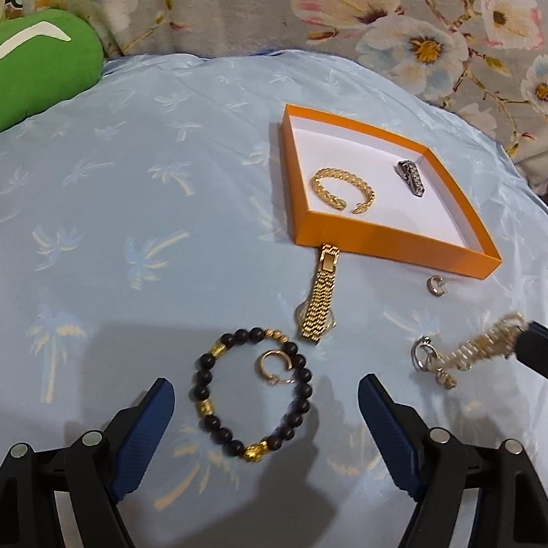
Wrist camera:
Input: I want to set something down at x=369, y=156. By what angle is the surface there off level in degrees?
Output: 2 deg.
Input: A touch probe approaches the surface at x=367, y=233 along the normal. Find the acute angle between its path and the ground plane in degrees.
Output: 2 deg.
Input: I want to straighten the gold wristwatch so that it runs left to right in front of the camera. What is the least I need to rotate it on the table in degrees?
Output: 73 deg.
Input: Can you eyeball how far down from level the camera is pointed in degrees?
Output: 52 deg.
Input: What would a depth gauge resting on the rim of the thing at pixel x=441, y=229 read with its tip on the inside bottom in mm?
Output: 30 mm.
